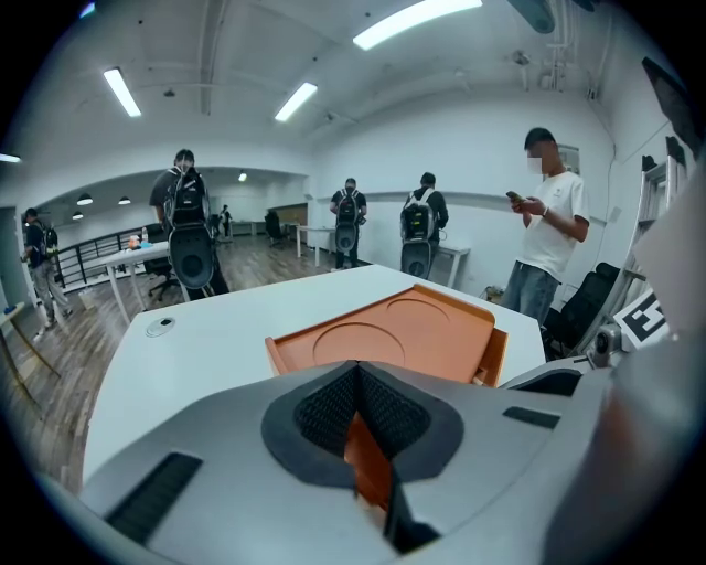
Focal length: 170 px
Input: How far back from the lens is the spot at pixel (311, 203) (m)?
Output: Maybe 4.21 meters.
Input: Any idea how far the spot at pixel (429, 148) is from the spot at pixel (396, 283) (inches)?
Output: About 100 inches, straight-line.
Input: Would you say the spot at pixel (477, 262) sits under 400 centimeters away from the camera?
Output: yep
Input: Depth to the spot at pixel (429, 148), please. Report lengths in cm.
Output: Approximately 192 centimeters.
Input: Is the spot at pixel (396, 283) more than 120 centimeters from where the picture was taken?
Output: nope
